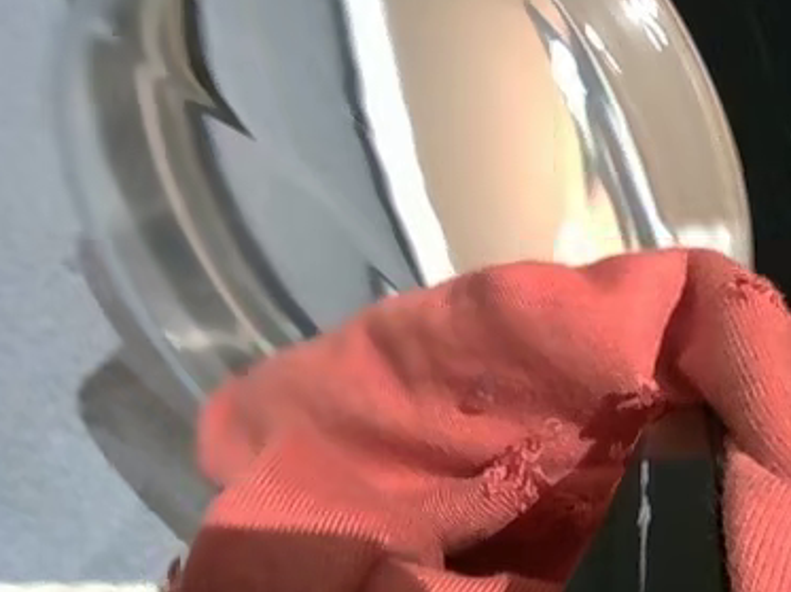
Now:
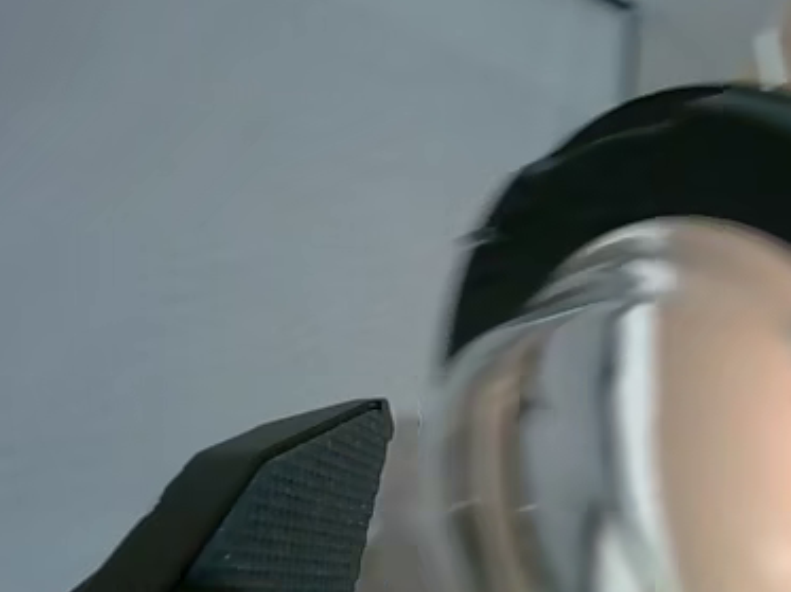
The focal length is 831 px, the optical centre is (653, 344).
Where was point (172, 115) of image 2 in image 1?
out of view
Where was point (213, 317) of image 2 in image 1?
out of view
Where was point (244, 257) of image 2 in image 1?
out of view
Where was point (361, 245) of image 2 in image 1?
out of view
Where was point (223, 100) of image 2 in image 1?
out of view
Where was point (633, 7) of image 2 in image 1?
out of view
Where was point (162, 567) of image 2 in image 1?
on the gripper
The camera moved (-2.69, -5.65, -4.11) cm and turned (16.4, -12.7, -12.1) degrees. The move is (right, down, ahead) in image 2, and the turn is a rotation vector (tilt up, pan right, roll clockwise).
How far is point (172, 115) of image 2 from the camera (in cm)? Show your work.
In image 1: out of view, so can't triangulate
Depth: about 98.2 cm
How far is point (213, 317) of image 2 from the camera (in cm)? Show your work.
In image 1: out of view, so can't triangulate
Depth: about 85.1 cm
